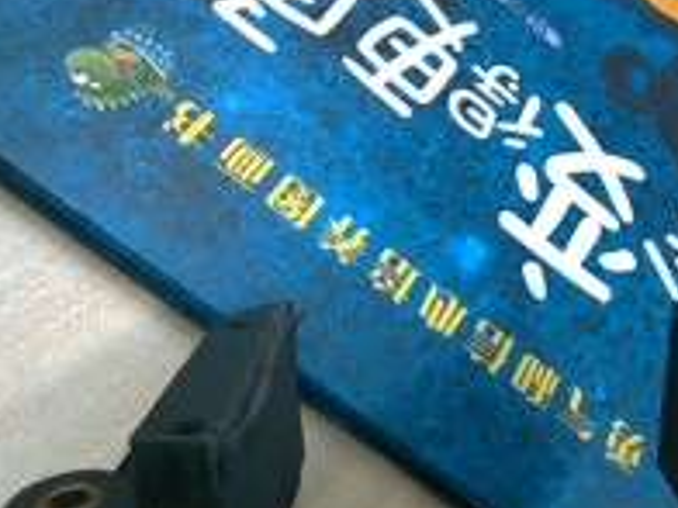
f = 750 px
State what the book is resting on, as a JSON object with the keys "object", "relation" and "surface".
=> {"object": "book", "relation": "on", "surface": "light wood-grain surface"}
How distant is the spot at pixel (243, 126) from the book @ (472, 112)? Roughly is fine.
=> 2 inches.
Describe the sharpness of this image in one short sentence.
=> The image is low-resolution and somewhat blurry, though the larger characters remain legible.
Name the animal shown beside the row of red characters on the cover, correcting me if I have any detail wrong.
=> The characters are yellow; a green dinosaur-like creature.
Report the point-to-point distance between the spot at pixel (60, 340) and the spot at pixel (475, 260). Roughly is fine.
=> 3 inches.
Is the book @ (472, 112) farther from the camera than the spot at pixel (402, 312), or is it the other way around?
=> The book @ (472, 112).
